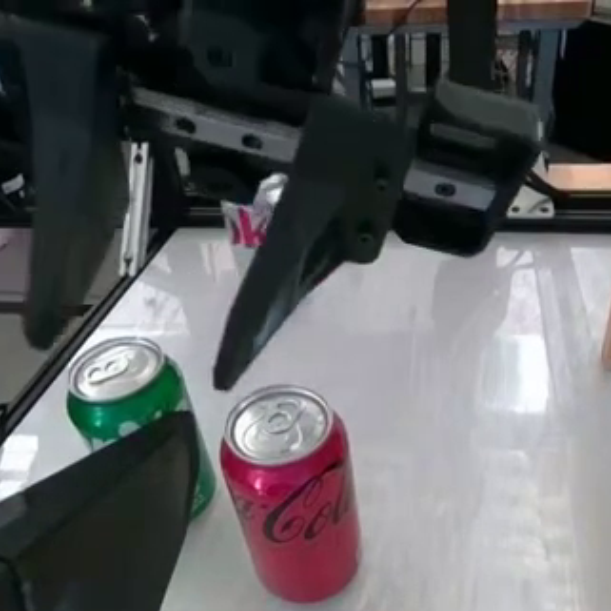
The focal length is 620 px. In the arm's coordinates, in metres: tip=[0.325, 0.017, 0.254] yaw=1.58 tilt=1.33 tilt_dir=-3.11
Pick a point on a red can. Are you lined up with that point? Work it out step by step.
Red can: at (295, 490)
Spot straight below the gripper: below the picture
Offset right in the picture ≈ -0.050 m
Offset up in the picture ≈ 0.123 m
Picture right, in the arm's axes = (cos(yaw), sin(yaw)) = (cos(1.58), sin(1.58)) = (-0.009, 1.000)
Picture up, in the arm's axes = (-sin(yaw), cos(yaw)) = (-1.000, -0.009)
Move = offset right · picture right + offset up · picture up = -0.050 · (-0.009, 1.000) + 0.123 · (-1.000, -0.009) = (-0.123, -0.051) m
Goal = tip + move = (0.325, 0.017) + (-0.123, -0.051) = (0.202, -0.034) m
Length of the move = √((-0.123)² + (-0.051)²) = 0.133 m
Lined up (within 0.02 m)? 0.133 ≥ 0.02, so no
